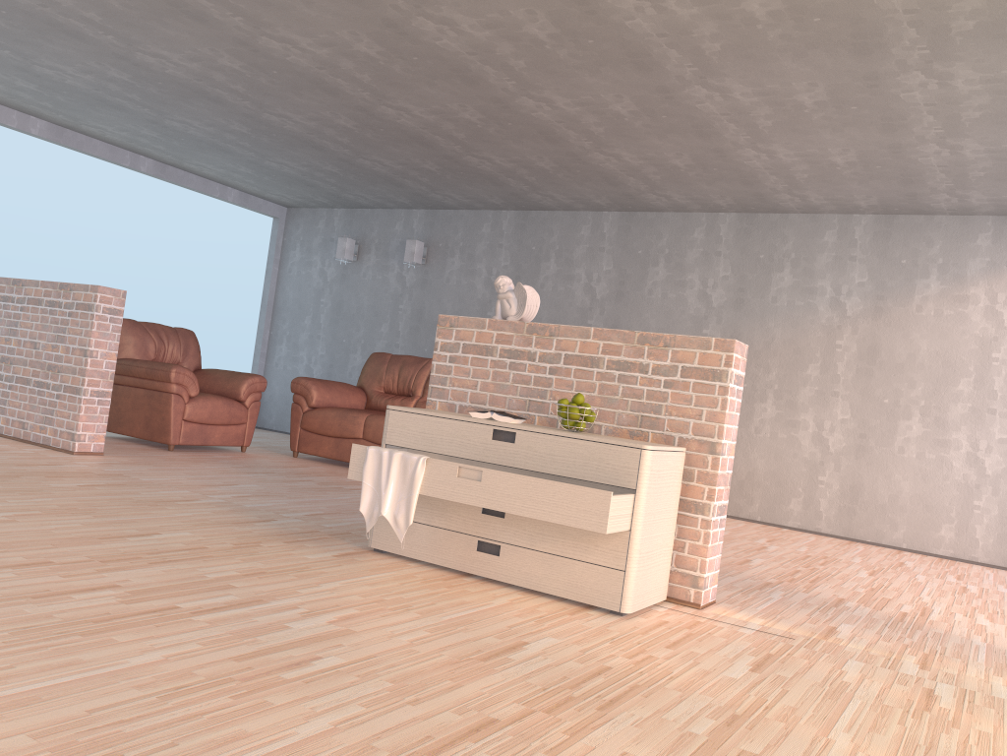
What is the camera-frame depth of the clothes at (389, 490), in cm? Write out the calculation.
Edge pixels: (425, 455), (403, 548)
Actual size parallel to the image plane ≈ 36.5 cm
Size in the image = √((425 - 403)² + (548 - 455)²) = 96 px
Focal length ≈ 870 px
Distance from the camera = focal length · actual size / size in the image = 870 · 36.5 / 96 = 330.8 cm
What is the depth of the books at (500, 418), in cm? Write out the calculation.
Edge pixels: (469, 412), (525, 420)
Actual size parallel to the image plane ≈ 23.5 cm
Size in the image = √((525 - 469)² + (420 - 412)²) = 57 px
Distance from the camera = focal length · actual size / size in the image = 870 · 23.5 / 57 = 358.7 cm
